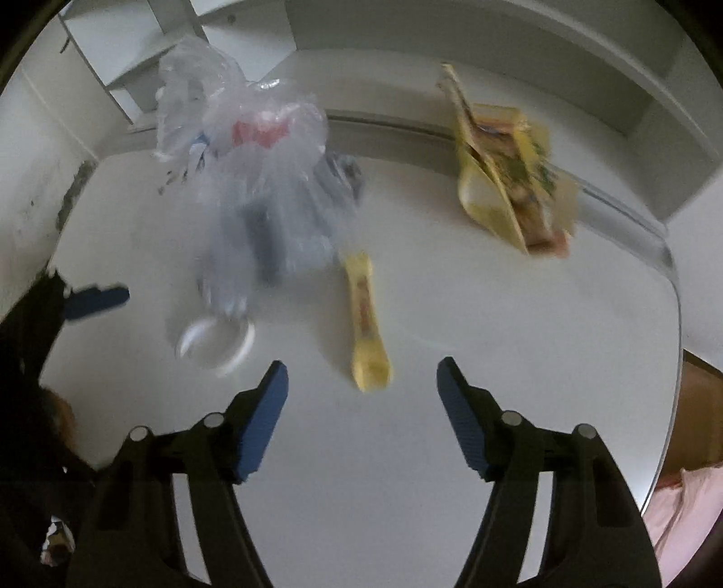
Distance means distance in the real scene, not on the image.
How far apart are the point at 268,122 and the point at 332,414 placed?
0.151 m

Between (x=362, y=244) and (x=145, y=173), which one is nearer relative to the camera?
(x=362, y=244)

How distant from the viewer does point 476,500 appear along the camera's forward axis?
0.383 ft

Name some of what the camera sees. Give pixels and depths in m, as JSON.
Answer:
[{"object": "yellow wrapper", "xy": [363, 316], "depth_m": 0.142}]

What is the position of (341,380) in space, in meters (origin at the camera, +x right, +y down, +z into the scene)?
(-0.011, 0.045, 0.145)

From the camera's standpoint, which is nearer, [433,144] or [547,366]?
[547,366]

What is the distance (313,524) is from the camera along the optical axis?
12.0 centimetres

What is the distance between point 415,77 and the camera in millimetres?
218

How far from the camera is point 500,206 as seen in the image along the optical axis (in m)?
0.122

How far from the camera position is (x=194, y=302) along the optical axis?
0.165m

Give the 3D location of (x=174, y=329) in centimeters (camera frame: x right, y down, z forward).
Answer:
(-13.2, 2.3, 16.1)

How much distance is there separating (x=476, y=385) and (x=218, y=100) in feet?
0.715

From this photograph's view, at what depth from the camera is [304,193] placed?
12.2cm

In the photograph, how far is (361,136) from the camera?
19.4 centimetres

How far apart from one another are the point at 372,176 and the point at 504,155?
9.7 centimetres

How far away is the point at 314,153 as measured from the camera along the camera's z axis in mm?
121

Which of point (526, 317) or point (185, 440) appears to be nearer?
point (185, 440)

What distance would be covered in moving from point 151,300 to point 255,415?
16.1cm
